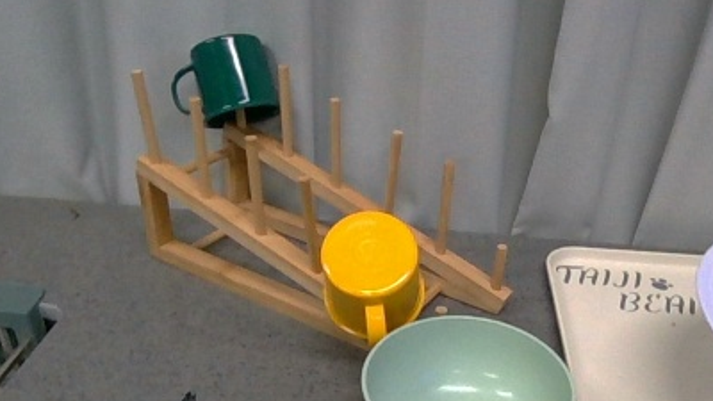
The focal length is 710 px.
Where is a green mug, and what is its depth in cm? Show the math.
Position in the image: (230, 70)
Endpoints: (213, 38), (229, 119)
Apparent size = √((229 − 213)² + (119 − 38)²) = 83 px
Physical size ≈ 7.2 cm
Distance from the camera = focal length × physical size ÷ apparent size = 710 × 7.2 ÷ 83 = 61.6 cm
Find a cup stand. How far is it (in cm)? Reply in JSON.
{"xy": [266, 234], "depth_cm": 57.9}
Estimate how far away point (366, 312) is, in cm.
48.8
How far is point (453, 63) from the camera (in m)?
0.642
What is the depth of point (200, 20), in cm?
65.1
